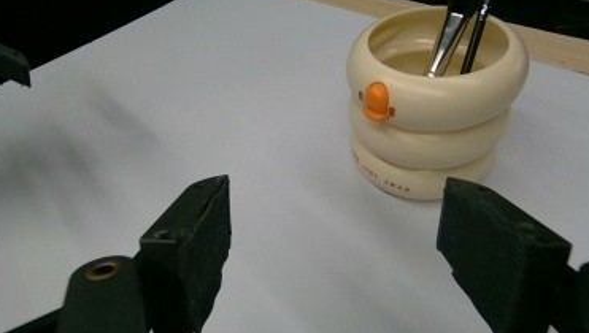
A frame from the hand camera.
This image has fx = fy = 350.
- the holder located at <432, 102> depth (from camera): 0.177 m
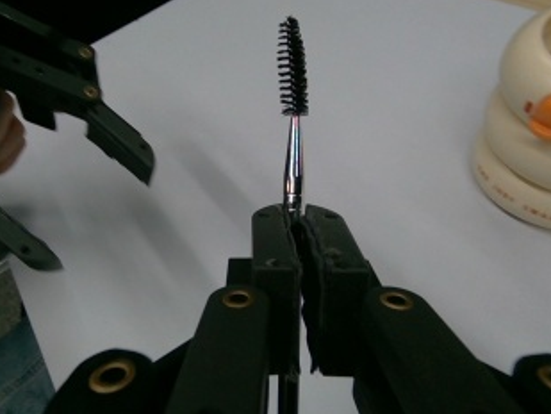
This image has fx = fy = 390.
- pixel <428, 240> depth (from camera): 0.253 m
